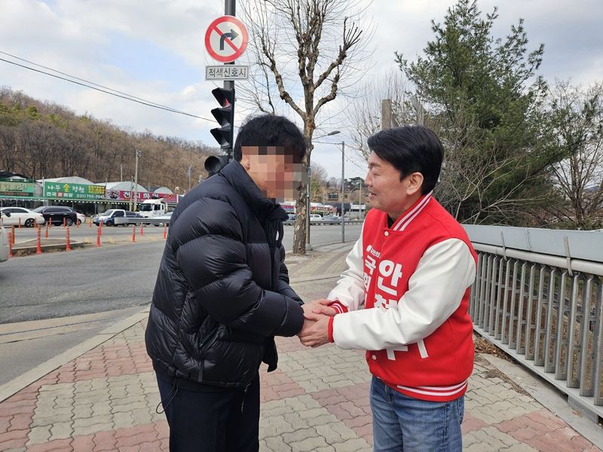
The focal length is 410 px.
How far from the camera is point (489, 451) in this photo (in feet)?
8.37

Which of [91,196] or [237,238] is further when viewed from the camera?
[91,196]

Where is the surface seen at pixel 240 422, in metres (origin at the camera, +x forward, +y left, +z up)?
(1.96, 0.29, -0.94)

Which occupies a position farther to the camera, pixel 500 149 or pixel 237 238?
pixel 500 149

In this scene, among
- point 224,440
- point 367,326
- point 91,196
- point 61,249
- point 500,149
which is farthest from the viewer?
point 91,196

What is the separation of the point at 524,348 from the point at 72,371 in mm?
4286

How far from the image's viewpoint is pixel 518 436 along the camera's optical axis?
107 inches

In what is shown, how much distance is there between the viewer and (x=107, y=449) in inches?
102

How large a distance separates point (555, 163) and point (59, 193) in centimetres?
5736

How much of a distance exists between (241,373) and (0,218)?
8.68m

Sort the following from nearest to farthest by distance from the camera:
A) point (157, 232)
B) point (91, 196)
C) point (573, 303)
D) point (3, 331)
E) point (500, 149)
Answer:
point (573, 303) → point (3, 331) → point (500, 149) → point (157, 232) → point (91, 196)

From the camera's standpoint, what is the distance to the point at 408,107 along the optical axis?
10734 millimetres

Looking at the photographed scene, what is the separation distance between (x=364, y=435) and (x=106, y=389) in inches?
87.4

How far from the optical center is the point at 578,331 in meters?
3.33

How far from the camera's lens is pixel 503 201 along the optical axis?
28.7 ft

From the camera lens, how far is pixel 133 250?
15227 mm

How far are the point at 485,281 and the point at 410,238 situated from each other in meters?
3.58

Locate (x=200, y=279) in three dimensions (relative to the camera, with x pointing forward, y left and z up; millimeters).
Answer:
(1480, 364, -195)

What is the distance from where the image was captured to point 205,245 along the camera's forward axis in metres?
1.48

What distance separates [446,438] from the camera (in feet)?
4.95

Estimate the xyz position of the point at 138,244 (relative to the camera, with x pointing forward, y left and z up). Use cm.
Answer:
(1769, 705, -80)

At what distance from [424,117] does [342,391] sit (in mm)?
7687

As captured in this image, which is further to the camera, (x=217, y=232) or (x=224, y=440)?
(x=224, y=440)
